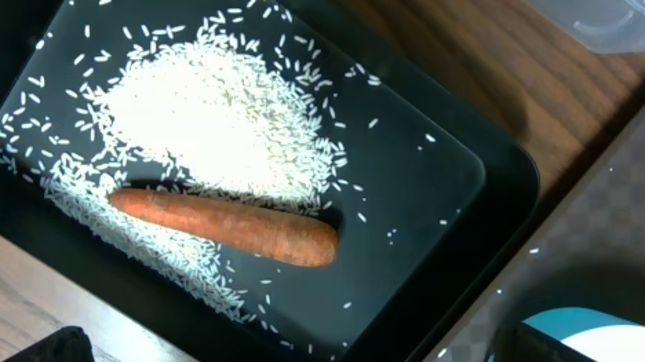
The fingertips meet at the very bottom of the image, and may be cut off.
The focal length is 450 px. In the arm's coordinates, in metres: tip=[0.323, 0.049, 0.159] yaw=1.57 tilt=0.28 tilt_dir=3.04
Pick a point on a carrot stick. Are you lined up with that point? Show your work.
Carrot stick: pixel (291, 238)
Where the gripper would land: (280, 198)
Error right in the image ~ 0.005 m
Error up in the image ~ -0.018 m
Image right, in the arm's axes = (cos(yaw), sin(yaw)) = (cos(1.57), sin(1.57)) = (0.001, 1.000)
Image up, in the arm's axes = (-sin(yaw), cos(yaw)) = (-1.000, 0.001)
Move = error right * image right + error up * image up = 0.005 * (0.001, 1.000) + (-0.018) * (-1.000, 0.001) = (0.018, 0.005) m
Goal = tip + move = (0.323, 0.049) + (0.018, 0.005) = (0.341, 0.054) m
Distance to move = sqrt(0.018**2 + 0.005**2) = 0.019 m
Lined up (within 0.02 m)? 0.019 < 0.02, so yes
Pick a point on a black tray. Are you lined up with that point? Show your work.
Black tray: pixel (459, 181)
Where the gripper would land: (280, 198)
Error right in the image ~ 0.103 m
Error up in the image ~ 0.011 m
Image right, in the arm's axes = (cos(yaw), sin(yaw)) = (cos(1.57), sin(1.57)) = (0.001, 1.000)
Image up, in the arm's axes = (-sin(yaw), cos(yaw)) = (-1.000, 0.001)
Move = error right * image right + error up * image up = 0.103 * (0.001, 1.000) + 0.011 * (-1.000, 0.001) = (-0.011, 0.103) m
Goal = tip + move = (0.323, 0.049) + (-0.011, 0.103) = (0.312, 0.152) m
Distance to move = sqrt((-0.011)**2 + 0.103**2) = 0.104 m
Lined up (within 0.02 m)? 0.104 >= 0.02, so no
